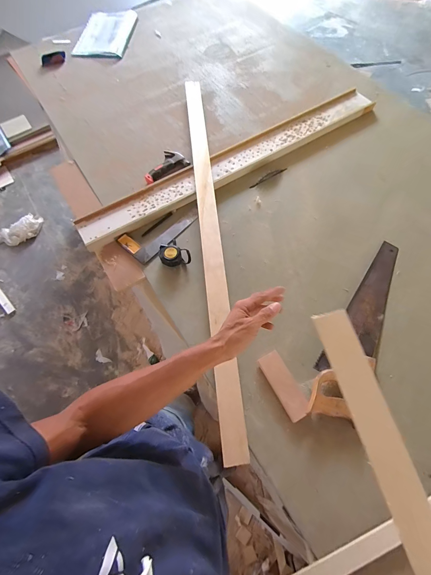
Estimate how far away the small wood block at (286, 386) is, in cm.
62.9
